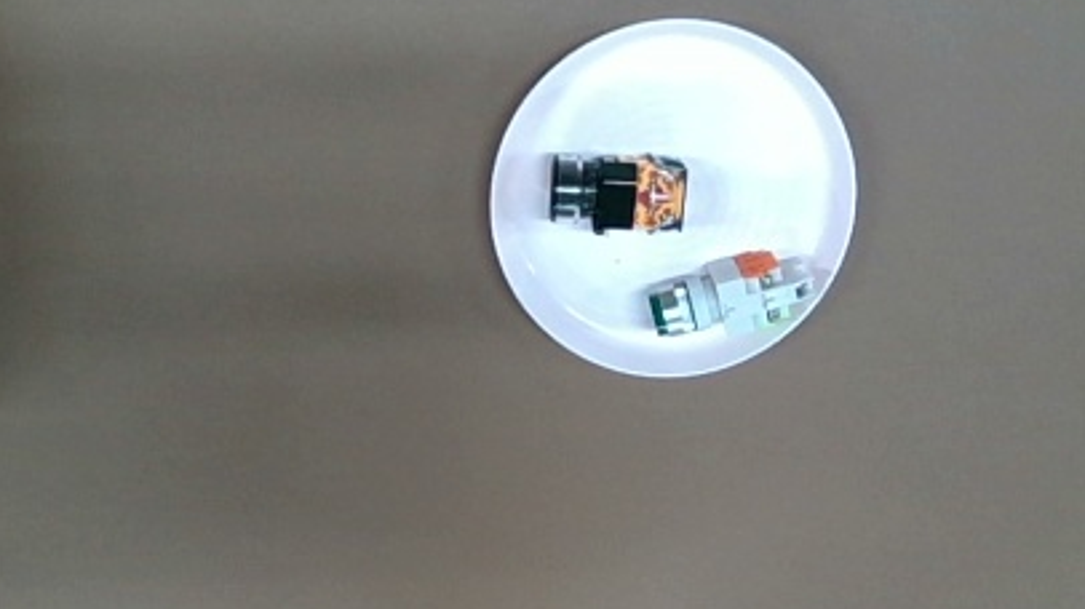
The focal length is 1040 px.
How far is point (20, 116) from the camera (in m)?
0.523
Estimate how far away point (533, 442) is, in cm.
59.0
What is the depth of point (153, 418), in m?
0.585
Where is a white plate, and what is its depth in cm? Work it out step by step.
Location: (709, 94)
Edge pixels: (493, 197), (853, 197)
Span in the image = 853 - 493 = 360 px
Actual span ≈ 18.4 cm
Depth = focal length × actual span / span in the image = 1040 × 18.4 / 360 = 53.2 cm
